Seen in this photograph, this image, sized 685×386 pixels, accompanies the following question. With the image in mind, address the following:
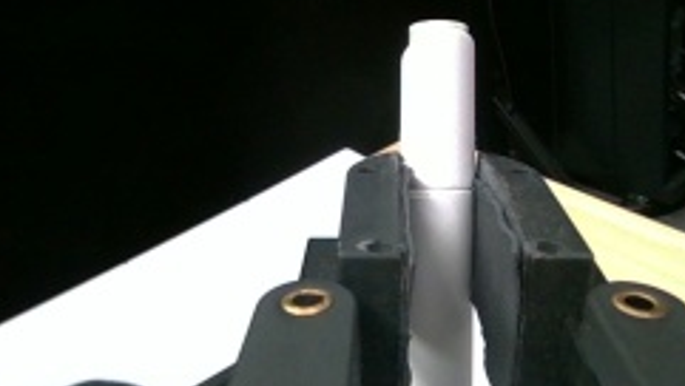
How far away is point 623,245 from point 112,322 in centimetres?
40.4

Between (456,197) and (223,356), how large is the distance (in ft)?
1.234

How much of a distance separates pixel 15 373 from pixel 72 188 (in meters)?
0.637

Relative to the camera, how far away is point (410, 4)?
4.400 feet

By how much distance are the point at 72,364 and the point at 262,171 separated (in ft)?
2.603

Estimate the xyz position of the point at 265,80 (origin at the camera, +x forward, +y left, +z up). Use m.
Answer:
(1.200, 0.147, 0.219)

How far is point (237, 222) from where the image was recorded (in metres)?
0.591

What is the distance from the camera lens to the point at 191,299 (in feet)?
1.659

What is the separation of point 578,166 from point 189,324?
3.952ft

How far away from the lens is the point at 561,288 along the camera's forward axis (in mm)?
71

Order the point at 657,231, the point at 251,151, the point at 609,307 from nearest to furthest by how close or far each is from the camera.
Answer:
the point at 609,307, the point at 657,231, the point at 251,151

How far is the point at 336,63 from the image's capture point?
127.7cm

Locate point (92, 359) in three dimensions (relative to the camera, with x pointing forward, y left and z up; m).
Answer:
(0.473, 0.184, -0.122)

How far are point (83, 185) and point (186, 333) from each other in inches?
27.21

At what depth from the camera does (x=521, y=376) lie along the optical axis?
0.241 ft

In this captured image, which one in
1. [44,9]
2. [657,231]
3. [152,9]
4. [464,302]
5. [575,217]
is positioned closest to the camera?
[464,302]

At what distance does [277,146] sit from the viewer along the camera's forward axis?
4.108ft

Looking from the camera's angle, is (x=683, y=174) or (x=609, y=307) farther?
(x=683, y=174)

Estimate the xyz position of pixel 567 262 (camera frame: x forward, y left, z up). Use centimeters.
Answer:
(7.0, -2.6, -0.8)

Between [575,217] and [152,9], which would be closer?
[575,217]

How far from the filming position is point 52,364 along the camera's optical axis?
0.478m

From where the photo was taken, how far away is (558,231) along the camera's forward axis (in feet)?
0.249

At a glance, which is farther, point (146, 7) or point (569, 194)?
point (146, 7)
